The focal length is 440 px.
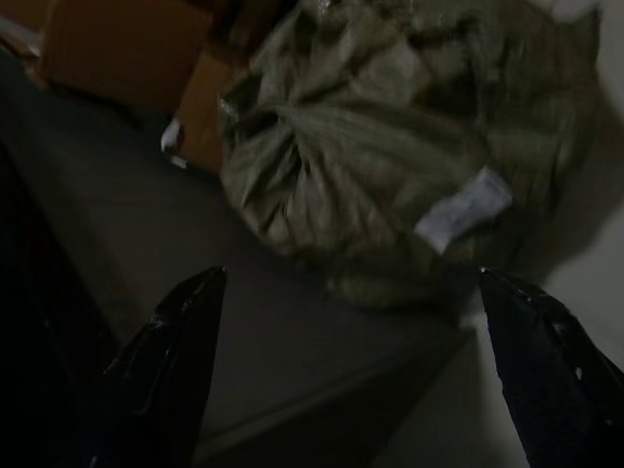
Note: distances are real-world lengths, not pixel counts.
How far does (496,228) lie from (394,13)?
1.086 ft

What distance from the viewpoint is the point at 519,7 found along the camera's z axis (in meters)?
0.557

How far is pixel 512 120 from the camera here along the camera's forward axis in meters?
0.580

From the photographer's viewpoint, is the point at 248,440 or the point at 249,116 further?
the point at 249,116

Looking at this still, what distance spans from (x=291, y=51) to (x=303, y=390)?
1.510ft

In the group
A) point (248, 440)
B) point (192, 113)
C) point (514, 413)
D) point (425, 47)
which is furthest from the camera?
point (192, 113)

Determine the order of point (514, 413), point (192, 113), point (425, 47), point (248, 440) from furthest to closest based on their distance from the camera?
point (192, 113)
point (425, 47)
point (248, 440)
point (514, 413)

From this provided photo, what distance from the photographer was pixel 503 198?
578 millimetres

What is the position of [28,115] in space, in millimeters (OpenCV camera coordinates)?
(-514, -216, 778)

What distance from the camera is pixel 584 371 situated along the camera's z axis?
70mm

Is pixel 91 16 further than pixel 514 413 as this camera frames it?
Yes

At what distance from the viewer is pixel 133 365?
0.073m

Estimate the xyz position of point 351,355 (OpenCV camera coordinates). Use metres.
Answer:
(0.056, 0.171, 0.603)

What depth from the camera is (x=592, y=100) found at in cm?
58.8

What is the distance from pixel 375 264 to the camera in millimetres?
646

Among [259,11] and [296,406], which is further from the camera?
[259,11]

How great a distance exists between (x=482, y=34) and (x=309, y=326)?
1.484 feet

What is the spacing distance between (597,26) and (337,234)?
65.9 centimetres

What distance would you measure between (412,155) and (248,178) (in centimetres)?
24.2

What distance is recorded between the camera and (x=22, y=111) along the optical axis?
782mm

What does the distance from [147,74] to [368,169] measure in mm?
470

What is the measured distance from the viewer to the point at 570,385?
0.234ft

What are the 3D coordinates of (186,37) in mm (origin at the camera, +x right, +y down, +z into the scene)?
(-225, -354, 769)
